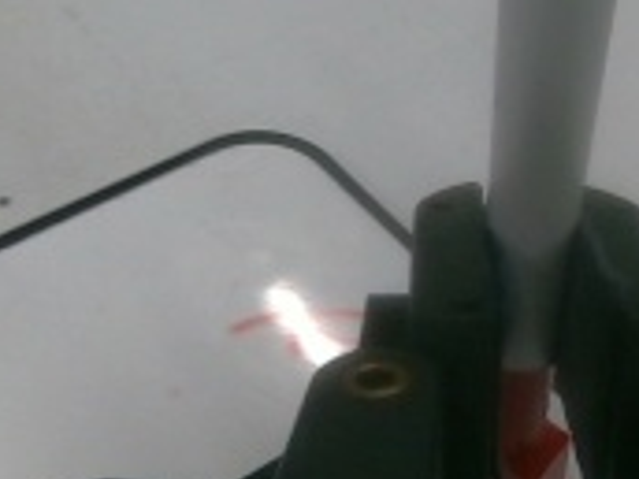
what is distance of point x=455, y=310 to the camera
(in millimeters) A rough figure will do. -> I'd say 77 mm.
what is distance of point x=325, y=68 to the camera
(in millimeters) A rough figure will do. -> I'd say 210 mm.
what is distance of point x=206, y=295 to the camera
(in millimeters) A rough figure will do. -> I'd say 162 mm.
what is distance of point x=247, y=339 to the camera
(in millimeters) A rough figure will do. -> I'd say 156 mm.
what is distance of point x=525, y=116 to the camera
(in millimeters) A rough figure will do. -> I'd say 79 mm.
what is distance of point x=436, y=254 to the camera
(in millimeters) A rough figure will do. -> I'd say 88 mm.
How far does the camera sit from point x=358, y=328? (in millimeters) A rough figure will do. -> That's 158 mm.
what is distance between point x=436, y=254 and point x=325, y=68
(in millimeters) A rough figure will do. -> That's roughly 131 mm.
